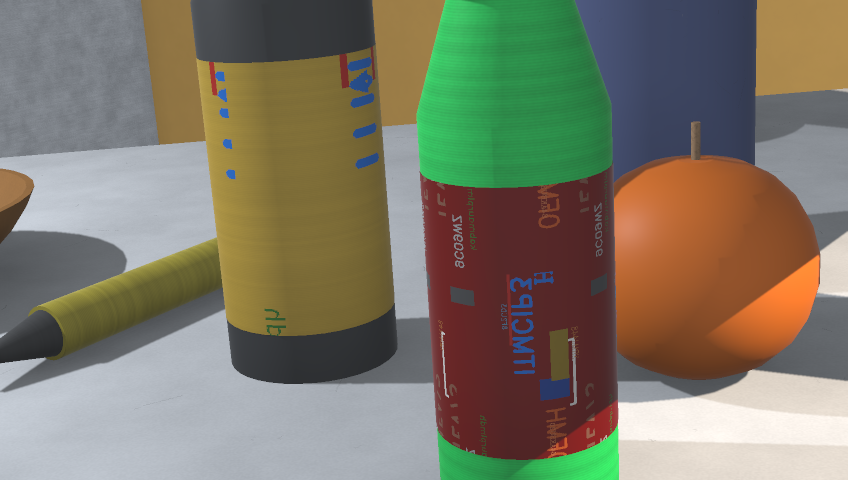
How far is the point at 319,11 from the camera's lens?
12.78 inches

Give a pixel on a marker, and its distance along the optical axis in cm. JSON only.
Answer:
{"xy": [114, 305], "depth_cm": 39.2}

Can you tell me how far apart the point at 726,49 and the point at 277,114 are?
15.0 centimetres

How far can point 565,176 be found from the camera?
0.810 ft

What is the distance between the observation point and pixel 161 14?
3.693m

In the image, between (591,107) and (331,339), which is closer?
(591,107)

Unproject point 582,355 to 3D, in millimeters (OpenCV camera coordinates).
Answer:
(34, 25, 259)

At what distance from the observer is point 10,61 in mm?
3384

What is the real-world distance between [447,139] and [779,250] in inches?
4.18

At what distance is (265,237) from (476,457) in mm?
105

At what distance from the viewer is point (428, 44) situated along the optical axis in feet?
10.258

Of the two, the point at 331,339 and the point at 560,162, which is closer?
the point at 560,162

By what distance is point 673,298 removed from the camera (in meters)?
0.307

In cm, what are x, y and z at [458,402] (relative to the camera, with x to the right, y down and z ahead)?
(0.8, 3.6, 26.6)

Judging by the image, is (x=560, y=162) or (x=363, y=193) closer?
(x=560, y=162)

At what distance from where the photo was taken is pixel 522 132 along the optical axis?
0.796 ft

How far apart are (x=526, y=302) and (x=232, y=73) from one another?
0.399 feet

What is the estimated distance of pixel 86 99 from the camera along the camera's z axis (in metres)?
3.609
